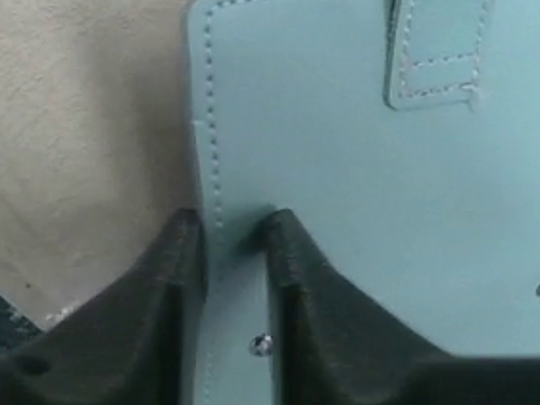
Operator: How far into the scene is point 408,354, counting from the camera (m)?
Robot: 0.082 meters
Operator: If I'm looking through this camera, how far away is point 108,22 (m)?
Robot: 0.147 meters
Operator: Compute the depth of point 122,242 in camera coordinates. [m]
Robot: 0.163 meters
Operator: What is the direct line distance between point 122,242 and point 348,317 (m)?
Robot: 0.081 meters
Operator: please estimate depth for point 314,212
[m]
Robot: 0.154 meters
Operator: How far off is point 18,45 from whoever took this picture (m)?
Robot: 0.143 meters
